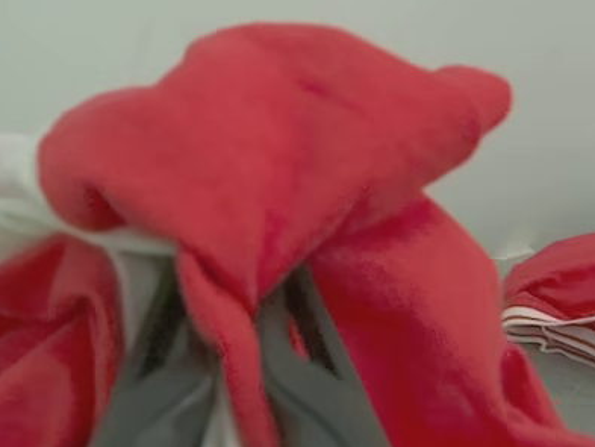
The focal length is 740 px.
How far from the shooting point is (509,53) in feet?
3.02

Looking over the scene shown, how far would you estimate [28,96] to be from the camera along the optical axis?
22.25 inches

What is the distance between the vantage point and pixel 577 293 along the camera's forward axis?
0.53m

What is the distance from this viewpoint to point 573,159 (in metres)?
1.13

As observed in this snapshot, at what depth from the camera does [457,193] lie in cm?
98.6

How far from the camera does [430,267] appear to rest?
0.10m

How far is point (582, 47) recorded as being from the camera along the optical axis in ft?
3.31

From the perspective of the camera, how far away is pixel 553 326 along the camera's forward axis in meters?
0.53
